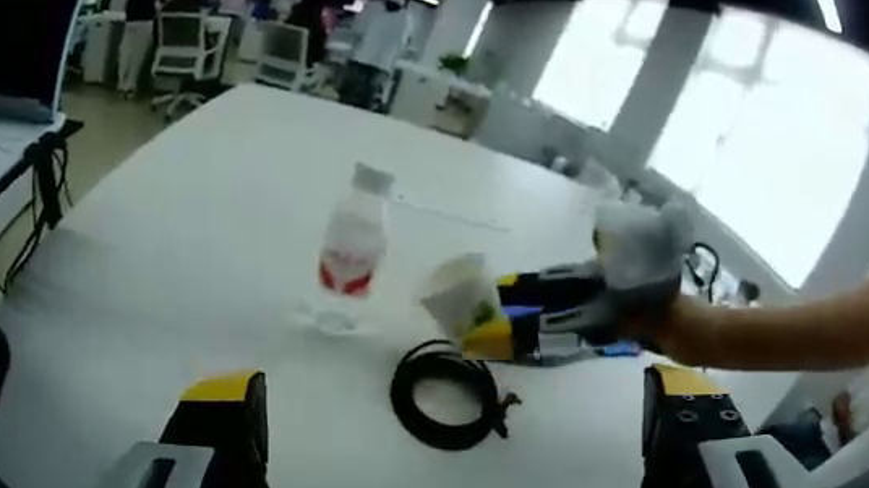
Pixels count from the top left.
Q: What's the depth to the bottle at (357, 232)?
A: 0.265 m
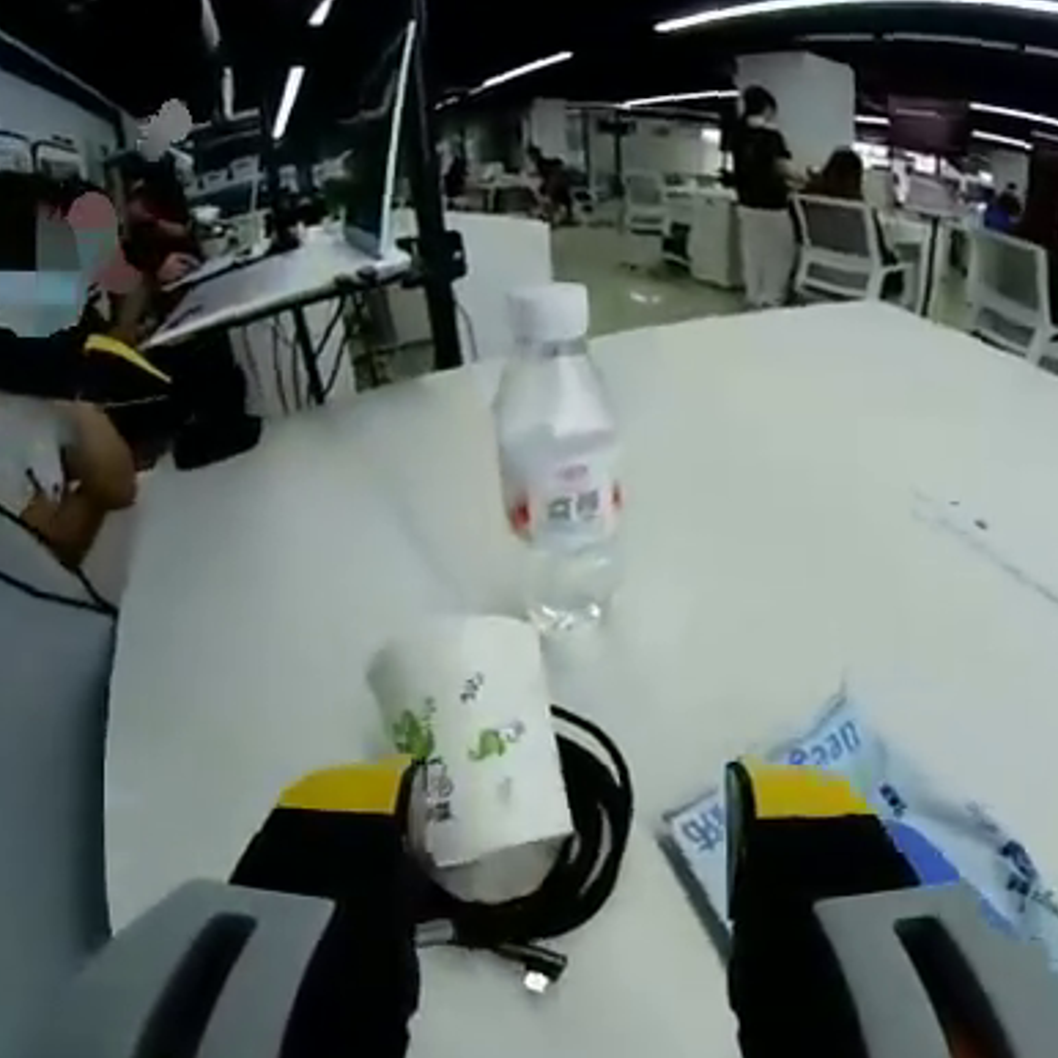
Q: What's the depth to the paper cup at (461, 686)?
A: 0.188 m
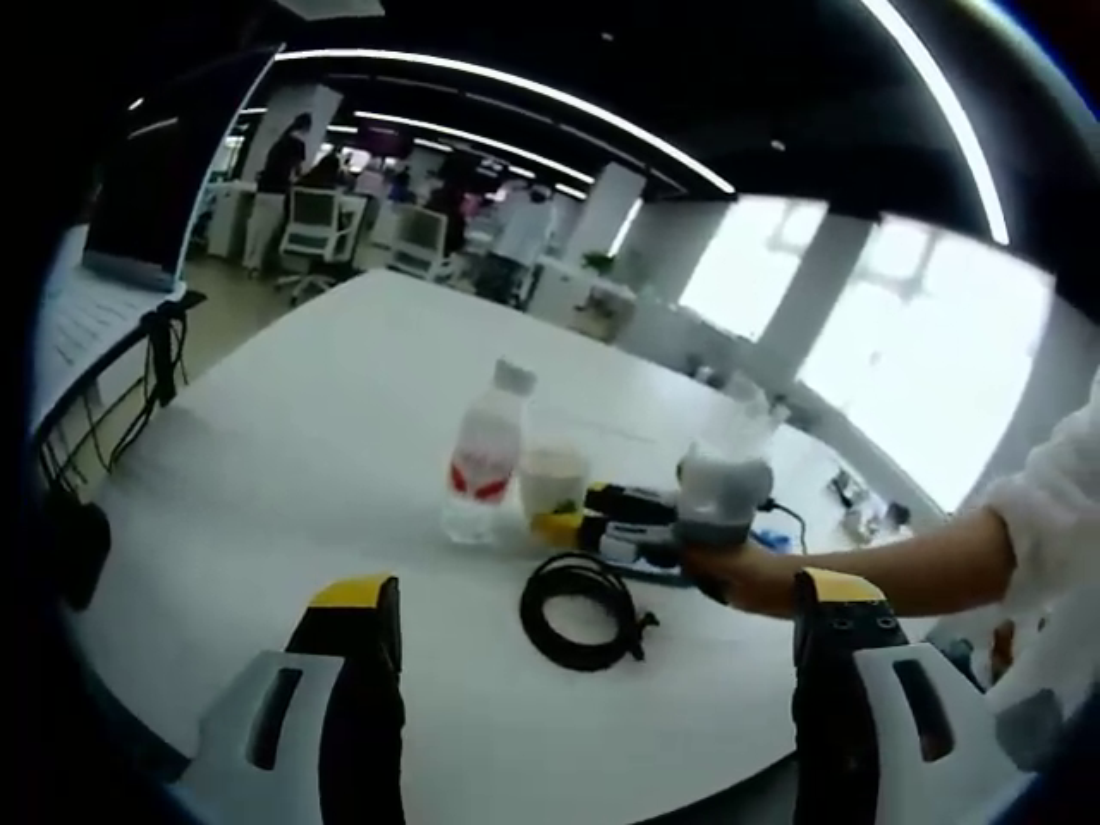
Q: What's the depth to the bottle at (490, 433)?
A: 0.260 m
